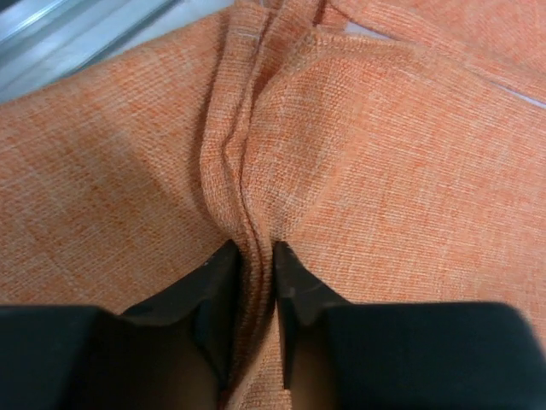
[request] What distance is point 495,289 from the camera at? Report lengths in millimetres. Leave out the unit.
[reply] 190
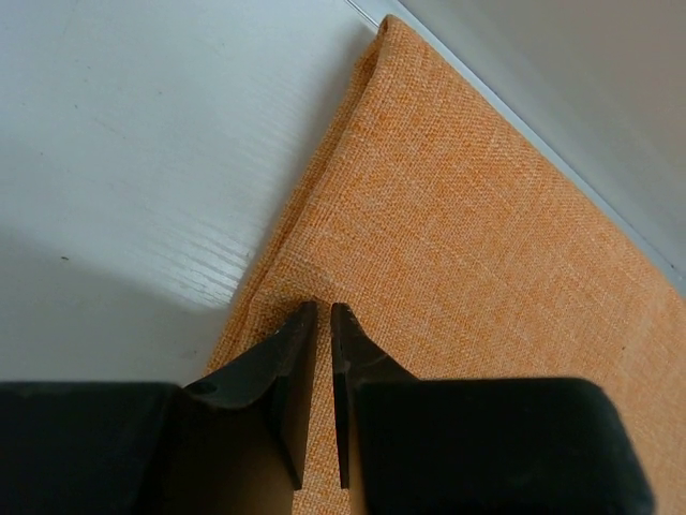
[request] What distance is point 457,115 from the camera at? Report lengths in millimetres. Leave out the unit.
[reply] 152
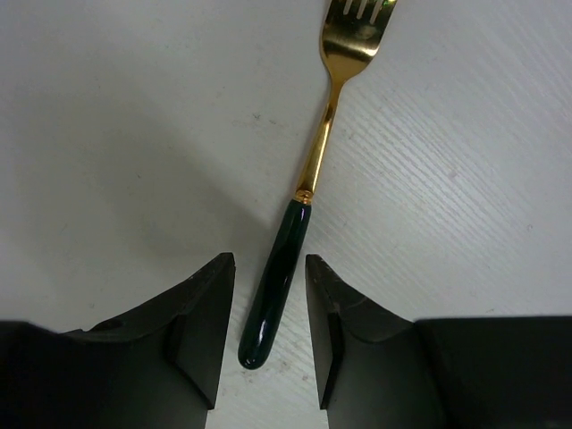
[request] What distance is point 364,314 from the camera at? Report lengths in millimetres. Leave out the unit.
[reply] 79
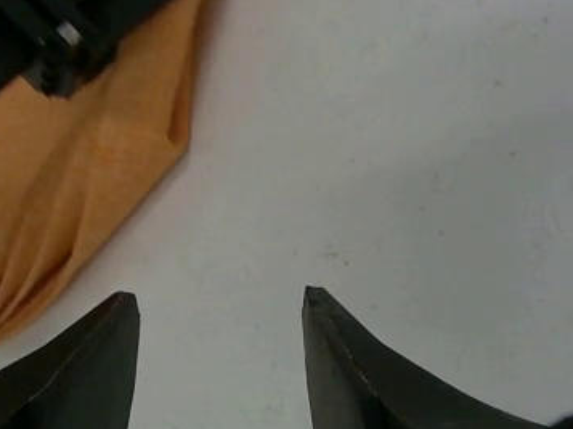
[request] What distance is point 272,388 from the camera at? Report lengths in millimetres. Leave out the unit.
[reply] 290
